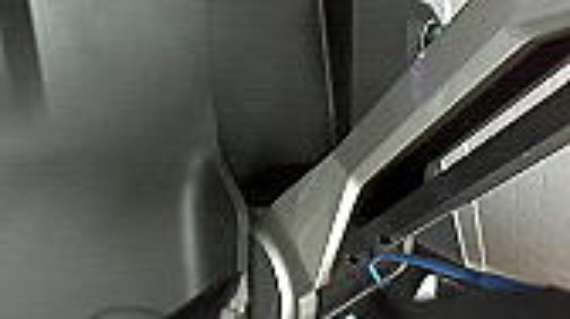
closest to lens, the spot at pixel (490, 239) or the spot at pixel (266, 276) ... the spot at pixel (266, 276)
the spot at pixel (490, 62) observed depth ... 0.156 m
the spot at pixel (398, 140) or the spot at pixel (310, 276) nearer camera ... the spot at pixel (398, 140)
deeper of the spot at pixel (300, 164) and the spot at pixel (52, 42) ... the spot at pixel (300, 164)
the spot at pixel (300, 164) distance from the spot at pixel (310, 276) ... 0.170 m
